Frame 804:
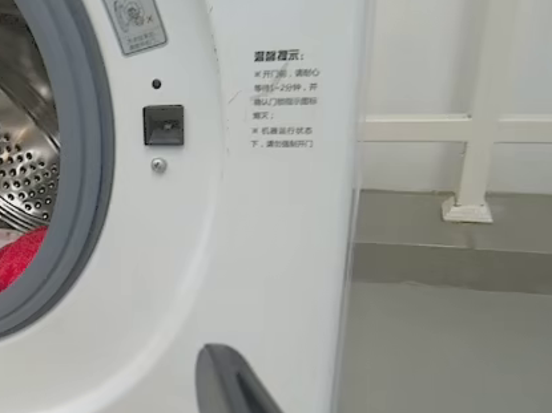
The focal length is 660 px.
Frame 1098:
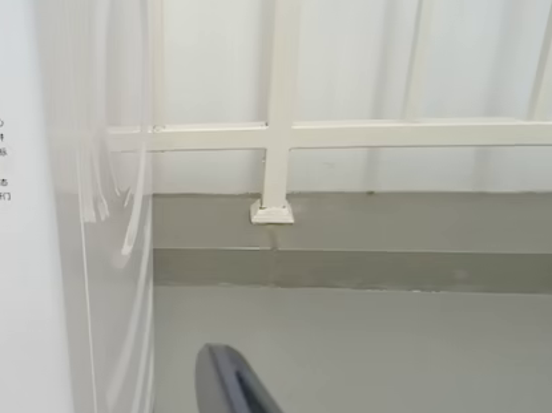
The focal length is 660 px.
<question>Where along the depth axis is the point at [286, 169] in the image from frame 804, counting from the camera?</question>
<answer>33.4 centimetres</answer>
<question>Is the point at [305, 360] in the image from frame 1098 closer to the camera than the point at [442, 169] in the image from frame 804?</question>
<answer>Yes</answer>
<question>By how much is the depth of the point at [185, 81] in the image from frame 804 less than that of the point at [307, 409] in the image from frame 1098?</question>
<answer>48.1 centimetres</answer>
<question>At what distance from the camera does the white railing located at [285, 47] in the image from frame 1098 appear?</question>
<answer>102.1 centimetres</answer>
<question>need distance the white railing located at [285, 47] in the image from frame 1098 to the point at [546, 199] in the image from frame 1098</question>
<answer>52.7 centimetres</answer>
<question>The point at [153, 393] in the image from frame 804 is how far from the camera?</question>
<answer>39.5 centimetres</answer>
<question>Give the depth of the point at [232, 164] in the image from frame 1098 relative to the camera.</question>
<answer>115.1 centimetres</answer>
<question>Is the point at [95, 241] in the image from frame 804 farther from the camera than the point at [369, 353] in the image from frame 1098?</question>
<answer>No</answer>
